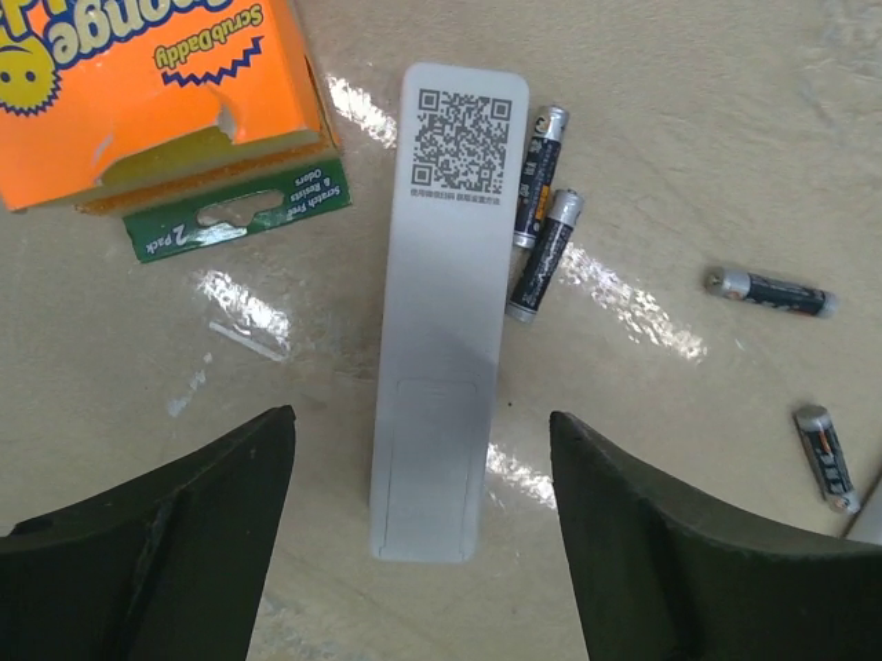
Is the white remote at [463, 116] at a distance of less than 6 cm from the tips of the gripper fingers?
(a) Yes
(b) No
(b)
